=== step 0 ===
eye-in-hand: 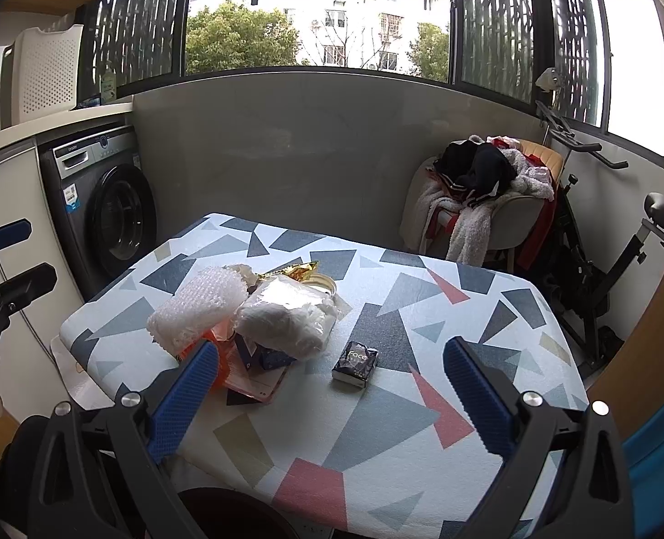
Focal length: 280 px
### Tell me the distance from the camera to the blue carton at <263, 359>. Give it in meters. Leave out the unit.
0.333

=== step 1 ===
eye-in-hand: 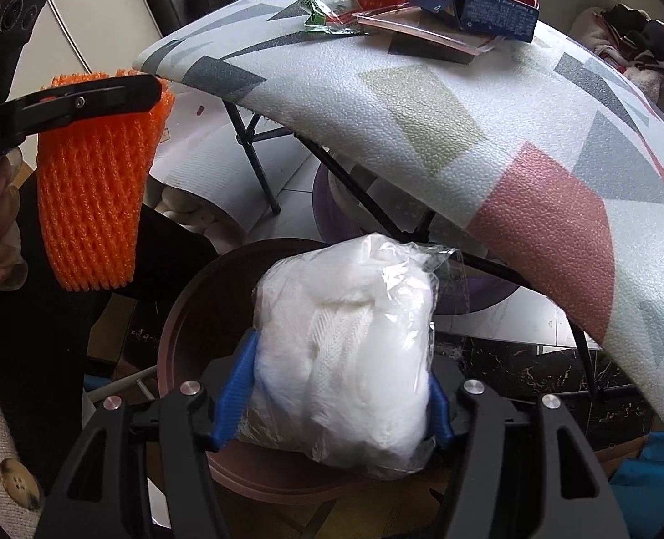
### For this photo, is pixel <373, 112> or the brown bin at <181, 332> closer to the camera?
pixel <373, 112>

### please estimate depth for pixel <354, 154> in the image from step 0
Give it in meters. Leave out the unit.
1.227

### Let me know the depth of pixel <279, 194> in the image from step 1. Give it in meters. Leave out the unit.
0.722

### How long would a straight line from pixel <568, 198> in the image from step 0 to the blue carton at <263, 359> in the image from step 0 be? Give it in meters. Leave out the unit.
1.553

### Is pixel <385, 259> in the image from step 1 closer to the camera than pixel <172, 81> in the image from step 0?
Yes.

